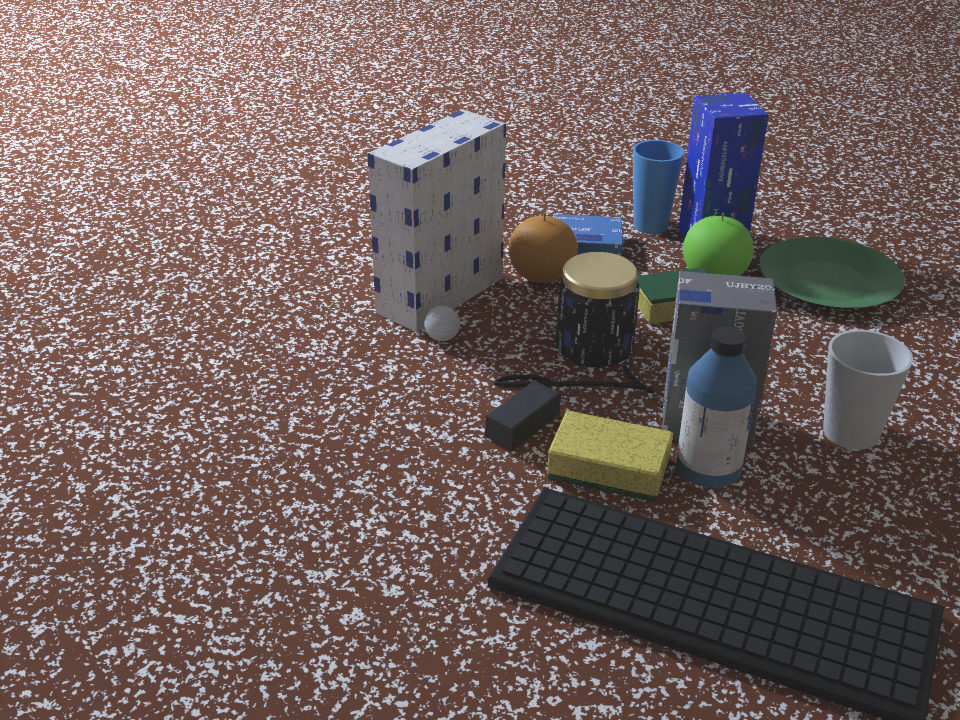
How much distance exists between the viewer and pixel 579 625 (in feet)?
3.14

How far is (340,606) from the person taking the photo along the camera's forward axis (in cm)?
97.4

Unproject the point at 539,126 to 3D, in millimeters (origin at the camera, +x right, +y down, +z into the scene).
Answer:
(93, -364, 1807)

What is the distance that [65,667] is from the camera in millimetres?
917

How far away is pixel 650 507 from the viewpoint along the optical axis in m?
1.08

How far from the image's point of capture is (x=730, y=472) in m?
1.10

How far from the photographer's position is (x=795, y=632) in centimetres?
93.2

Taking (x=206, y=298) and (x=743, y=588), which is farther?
(x=206, y=298)

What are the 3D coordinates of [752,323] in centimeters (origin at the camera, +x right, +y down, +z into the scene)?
(25.3, -3.4, 107.5)

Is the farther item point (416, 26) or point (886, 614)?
point (416, 26)

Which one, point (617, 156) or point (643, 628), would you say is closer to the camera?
point (643, 628)

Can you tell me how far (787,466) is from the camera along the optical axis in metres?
1.13

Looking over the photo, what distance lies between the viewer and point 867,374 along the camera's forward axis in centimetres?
108.9

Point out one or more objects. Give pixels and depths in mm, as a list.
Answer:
- jar (597, 309): 1218 mm
- keyboard (726, 604): 956 mm

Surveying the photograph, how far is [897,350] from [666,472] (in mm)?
258

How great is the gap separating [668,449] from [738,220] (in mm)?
456

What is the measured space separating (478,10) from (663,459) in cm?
143.3

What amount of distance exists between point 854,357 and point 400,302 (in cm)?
49.4
